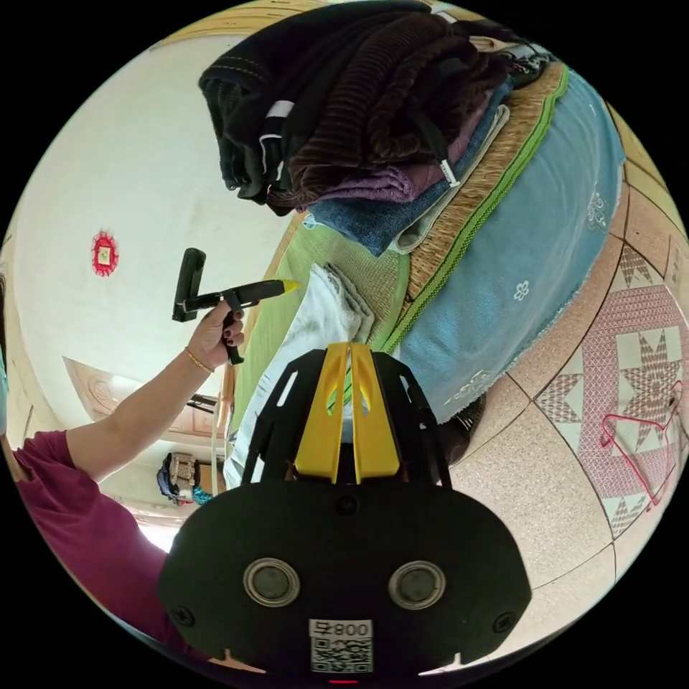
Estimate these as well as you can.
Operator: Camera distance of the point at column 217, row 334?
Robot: The depth is 10.5 in.
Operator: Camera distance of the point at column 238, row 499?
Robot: The depth is 1.7 in.
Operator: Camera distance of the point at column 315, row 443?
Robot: The depth is 2.6 in.
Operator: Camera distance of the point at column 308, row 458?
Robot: The depth is 2.4 in.
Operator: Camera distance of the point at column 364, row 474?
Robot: The depth is 2.3 in.
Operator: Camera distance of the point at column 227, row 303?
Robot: The depth is 10.3 in.
